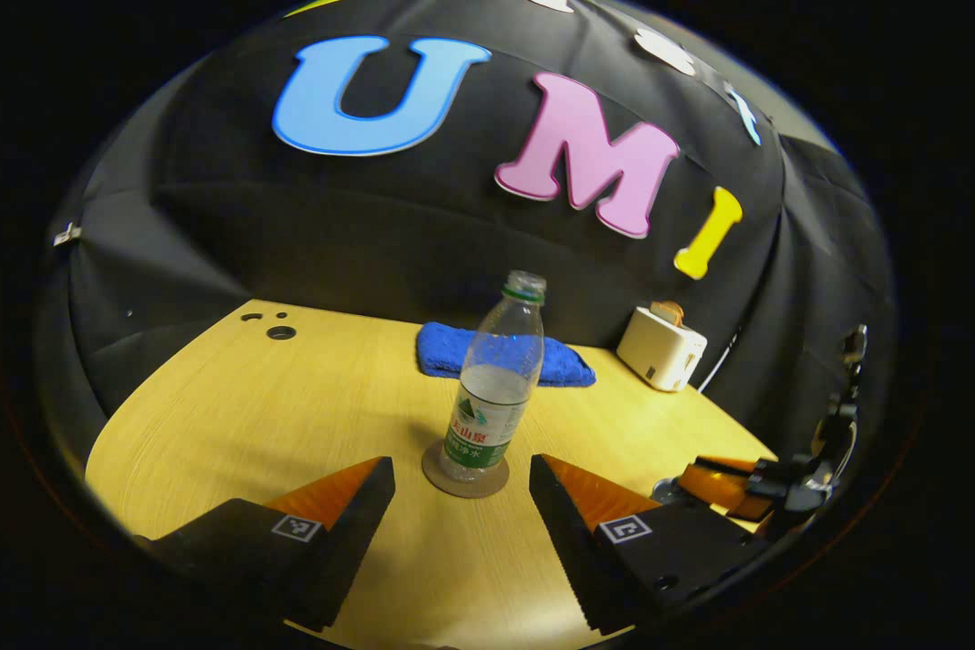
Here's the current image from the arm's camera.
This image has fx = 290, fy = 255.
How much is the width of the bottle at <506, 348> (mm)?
59 millimetres

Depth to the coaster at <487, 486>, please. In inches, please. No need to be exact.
10 inches

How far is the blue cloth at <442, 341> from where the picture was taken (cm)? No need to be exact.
50 centimetres

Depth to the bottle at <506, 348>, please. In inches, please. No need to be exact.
8 inches

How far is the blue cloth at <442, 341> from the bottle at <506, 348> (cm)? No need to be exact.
30 centimetres

